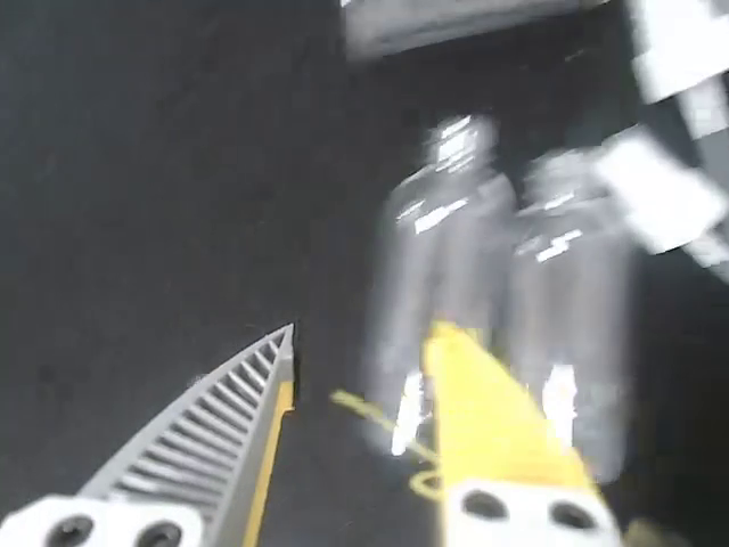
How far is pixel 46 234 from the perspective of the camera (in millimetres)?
230

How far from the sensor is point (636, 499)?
0.21 metres

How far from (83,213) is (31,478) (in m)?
0.13

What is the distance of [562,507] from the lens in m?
0.08

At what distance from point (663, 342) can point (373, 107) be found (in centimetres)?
14.4

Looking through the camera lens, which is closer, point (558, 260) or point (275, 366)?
point (275, 366)

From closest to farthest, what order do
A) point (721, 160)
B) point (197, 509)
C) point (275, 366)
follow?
point (197, 509), point (275, 366), point (721, 160)

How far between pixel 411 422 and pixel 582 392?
69mm

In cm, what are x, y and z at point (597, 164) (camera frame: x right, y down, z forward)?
(9.1, -3.8, 19.3)

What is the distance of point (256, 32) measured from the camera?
0.20 meters

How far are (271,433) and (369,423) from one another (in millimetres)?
119

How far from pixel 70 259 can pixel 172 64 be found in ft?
0.32

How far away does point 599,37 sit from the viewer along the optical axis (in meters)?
0.19

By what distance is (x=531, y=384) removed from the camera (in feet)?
0.68

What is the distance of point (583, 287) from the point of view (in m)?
0.20

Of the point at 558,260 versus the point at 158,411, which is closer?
the point at 558,260

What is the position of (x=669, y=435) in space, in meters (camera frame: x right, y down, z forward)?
(0.126, 0.066, 0.205)

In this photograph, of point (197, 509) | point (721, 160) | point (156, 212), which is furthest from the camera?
point (156, 212)

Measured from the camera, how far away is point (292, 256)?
0.22m

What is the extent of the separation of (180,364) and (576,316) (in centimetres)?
16.8

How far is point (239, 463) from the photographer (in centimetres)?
8.9

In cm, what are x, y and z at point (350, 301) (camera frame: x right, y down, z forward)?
(0.0, 1.4, 21.5)
